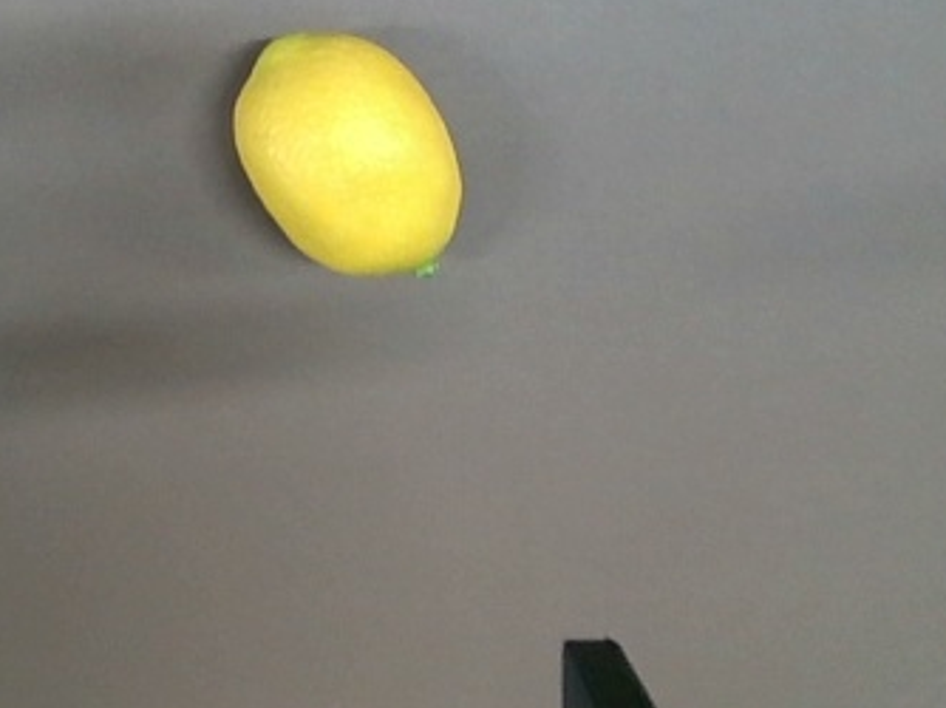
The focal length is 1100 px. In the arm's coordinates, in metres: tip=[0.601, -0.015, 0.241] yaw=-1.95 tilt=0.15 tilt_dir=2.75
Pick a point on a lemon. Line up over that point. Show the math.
Lemon: pixel (344, 143)
Where the gripper would land: (280, 247)
Gap right in the picture ≈ 0.021 m
Gap up in the picture ≈ 0.048 m
Picture right, in the arm's axes = (cos(yaw), sin(yaw)) = (cos(-1.95), sin(-1.95)) = (-0.370, -0.929)
Picture up, in the arm's axes = (-sin(yaw), cos(yaw)) = (0.929, -0.370)
Move = gap right · picture right + gap up · picture up = 0.021 · (-0.370, -0.929) + 0.048 · (0.929, -0.370) = (0.037, -0.037) m
New position = tip + move = (0.601, -0.015) + (0.037, -0.037) = (0.638, -0.052) m
Distance to move = √(0.037² + (-0.037)²) = 0.052 m
Lined up before moving (within 0.02 m)? 0.052 ≥ 0.02, so no
